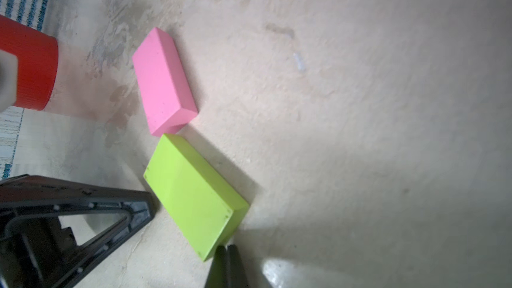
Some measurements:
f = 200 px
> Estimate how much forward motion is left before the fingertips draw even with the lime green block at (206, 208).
approximately 0.008 metres
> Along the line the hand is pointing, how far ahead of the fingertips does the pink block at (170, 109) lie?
approximately 0.046 metres
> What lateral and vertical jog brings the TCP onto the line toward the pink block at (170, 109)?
left 0.033 metres and up 0.055 metres
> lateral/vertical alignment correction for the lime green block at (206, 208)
left 0.011 metres and up 0.023 metres
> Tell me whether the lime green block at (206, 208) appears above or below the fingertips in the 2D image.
above
